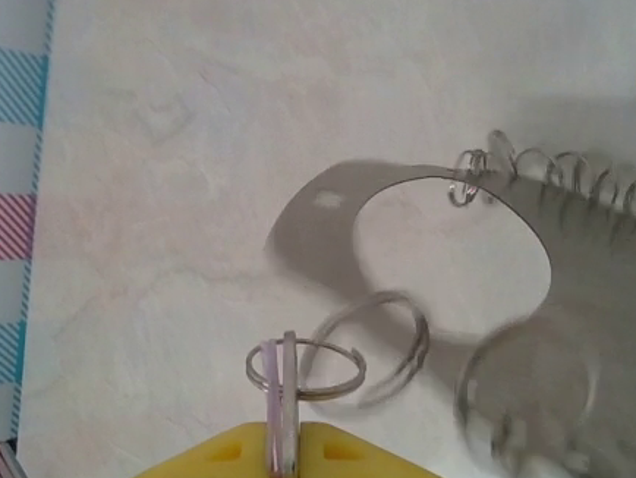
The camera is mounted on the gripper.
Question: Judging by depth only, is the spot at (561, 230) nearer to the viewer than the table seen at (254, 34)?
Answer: yes

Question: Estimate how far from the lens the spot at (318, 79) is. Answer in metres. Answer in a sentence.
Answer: The range from the camera to the spot at (318, 79) is 0.330 m.

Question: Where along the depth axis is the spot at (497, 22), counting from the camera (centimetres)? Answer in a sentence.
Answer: The camera sees the spot at (497, 22) at a depth of 25.3 cm.

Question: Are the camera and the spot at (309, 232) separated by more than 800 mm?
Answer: no

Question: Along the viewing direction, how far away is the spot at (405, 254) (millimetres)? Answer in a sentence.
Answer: The camera is separated from the spot at (405, 254) by 286 mm.

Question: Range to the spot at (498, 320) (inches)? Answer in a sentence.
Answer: In this image, the depth of the spot at (498, 320) is roughly 9.9 in.

